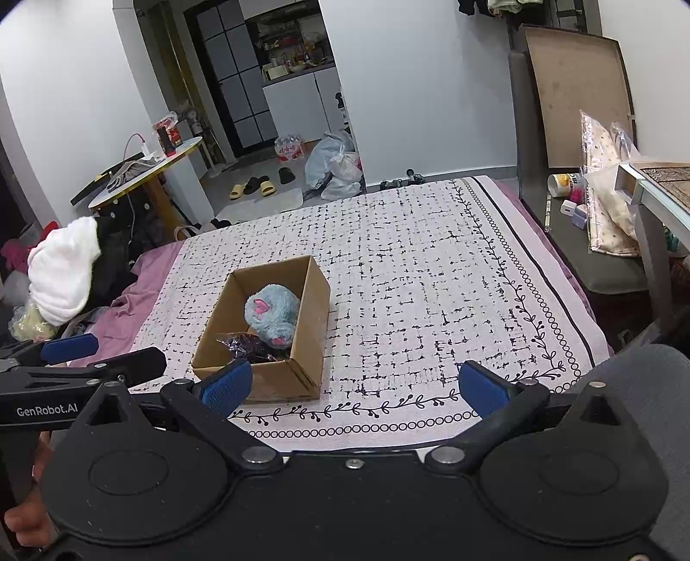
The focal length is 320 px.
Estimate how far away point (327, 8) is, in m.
1.140
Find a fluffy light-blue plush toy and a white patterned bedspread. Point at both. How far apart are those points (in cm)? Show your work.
Fluffy light-blue plush toy: at (271, 310), depth ≈ 44.9 cm
White patterned bedspread: at (439, 275), depth ≈ 56.3 cm
Gap across the image ≈ 27.6 cm
Depth gap = 56.3 - 44.9 = 11.4 cm
Total distance = √(gap across the image² + depth gap²) = √(27.6² + 11.4²) = 29.9 cm
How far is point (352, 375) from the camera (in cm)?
44.1
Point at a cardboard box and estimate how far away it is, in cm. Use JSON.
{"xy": [293, 378], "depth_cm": 36.9}
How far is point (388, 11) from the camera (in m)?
1.140
